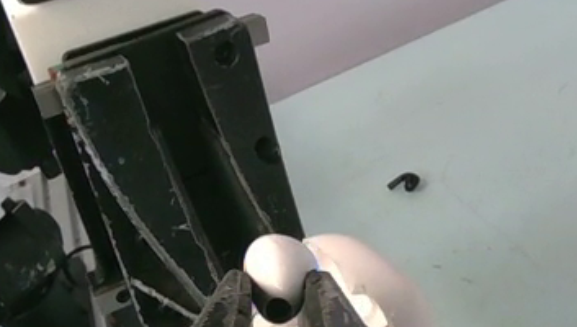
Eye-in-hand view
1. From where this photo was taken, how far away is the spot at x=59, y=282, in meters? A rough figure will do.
0.60
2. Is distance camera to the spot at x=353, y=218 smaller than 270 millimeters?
no
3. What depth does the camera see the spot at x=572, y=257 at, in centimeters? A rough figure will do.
54
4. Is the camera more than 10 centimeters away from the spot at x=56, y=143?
yes
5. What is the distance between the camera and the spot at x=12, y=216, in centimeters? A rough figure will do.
55
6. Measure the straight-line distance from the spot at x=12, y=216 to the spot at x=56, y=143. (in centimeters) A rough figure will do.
35
